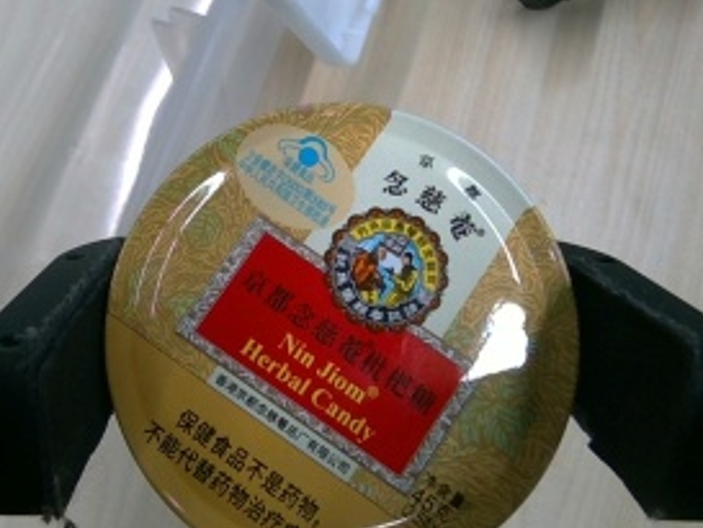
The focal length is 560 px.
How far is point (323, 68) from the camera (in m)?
0.26
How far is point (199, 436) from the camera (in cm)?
7.9
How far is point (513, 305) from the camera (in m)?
0.08
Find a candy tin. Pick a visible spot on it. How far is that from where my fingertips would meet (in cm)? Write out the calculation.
Where the fingertips would meet: pixel (328, 274), depth ≈ 11.4 cm
Candy tin: pixel (343, 315), depth ≈ 8.0 cm
Forward = object depth − fingertip depth = 8.0 − 11.4 = -3.4 cm
Right of the fingertips ≈ -0.1 cm
Down from the fingertips ≈ 0.4 cm
Straight-line distance = √(forward² + right² + down²) = √((-3.4)² + (-0.1)² + 0.4²) = 3.4 cm
